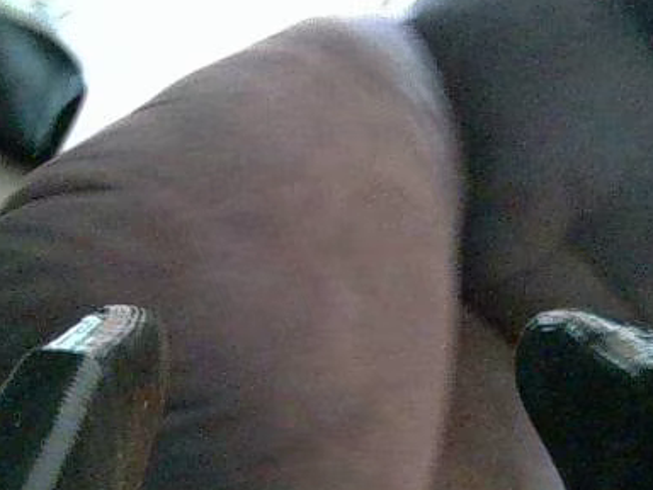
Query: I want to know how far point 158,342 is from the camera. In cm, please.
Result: Estimated at 10.3 cm.
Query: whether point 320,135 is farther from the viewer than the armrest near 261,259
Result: Yes
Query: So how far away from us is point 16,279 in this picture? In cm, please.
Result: 24.1 cm from the camera.
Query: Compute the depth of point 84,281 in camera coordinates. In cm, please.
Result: Maybe 24.3 cm.
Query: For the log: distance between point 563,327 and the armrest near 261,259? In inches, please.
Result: Roughly 8.1 in in a straight line.
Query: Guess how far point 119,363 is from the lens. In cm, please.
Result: It's 8.1 cm away.
